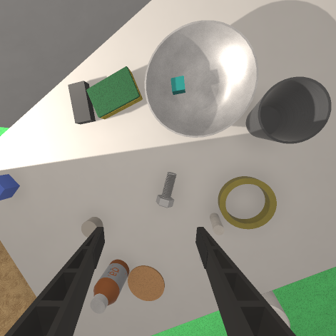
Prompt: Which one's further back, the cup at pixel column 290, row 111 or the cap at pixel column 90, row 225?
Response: the cap

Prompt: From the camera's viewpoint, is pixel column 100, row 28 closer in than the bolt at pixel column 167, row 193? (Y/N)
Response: N

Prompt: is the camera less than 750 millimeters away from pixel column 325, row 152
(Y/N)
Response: Y

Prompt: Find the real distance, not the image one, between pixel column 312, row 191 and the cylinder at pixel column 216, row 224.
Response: 190 millimeters

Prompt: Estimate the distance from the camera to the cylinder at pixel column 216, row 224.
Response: 343 millimeters

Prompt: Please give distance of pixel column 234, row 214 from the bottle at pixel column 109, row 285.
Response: 285 millimeters

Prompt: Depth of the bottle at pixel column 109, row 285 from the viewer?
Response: 356 millimeters

